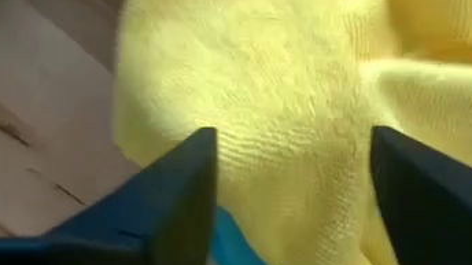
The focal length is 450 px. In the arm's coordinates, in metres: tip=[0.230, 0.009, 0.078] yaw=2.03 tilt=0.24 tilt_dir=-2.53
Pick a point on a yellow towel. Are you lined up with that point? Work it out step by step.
Yellow towel: pixel (250, 43)
Where the gripper would land: (294, 122)
Offset right in the image ≈ -0.014 m
Offset up in the image ≈ 0.024 m
Image right, in the arm's axes = (cos(yaw), sin(yaw)) = (cos(2.03), sin(2.03)) = (-0.443, 0.896)
Image up, in the arm's axes = (-sin(yaw), cos(yaw)) = (-0.896, -0.443)
Move = offset right × image right + offset up × image up = -0.014 × (-0.443, 0.896) + 0.024 × (-0.896, -0.443) = (-0.015, -0.023) m
Target = tip + move = (0.230, 0.009) + (-0.015, -0.023) = (0.215, -0.014) m
Distance to move = √((-0.015)² + (-0.023)²) = 0.027 m
Lined up (within 0.02 m)? 0.027 ≥ 0.02, so no
